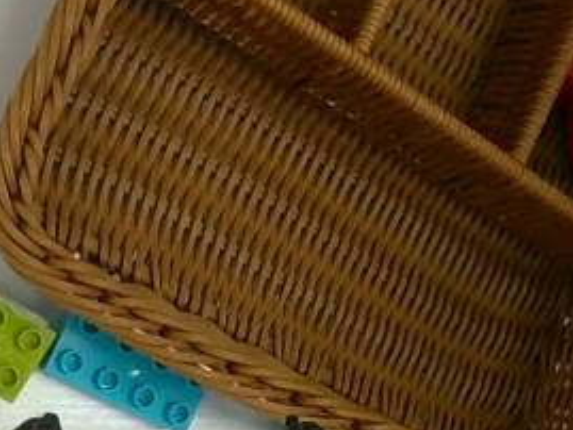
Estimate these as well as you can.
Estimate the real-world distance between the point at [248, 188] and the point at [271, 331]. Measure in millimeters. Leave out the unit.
61
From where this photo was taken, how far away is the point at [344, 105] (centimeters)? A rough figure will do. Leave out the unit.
35
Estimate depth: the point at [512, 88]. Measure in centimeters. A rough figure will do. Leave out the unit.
38
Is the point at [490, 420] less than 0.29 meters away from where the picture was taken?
no
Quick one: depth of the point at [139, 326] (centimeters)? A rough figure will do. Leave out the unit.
27
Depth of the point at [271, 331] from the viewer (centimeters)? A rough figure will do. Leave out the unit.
35
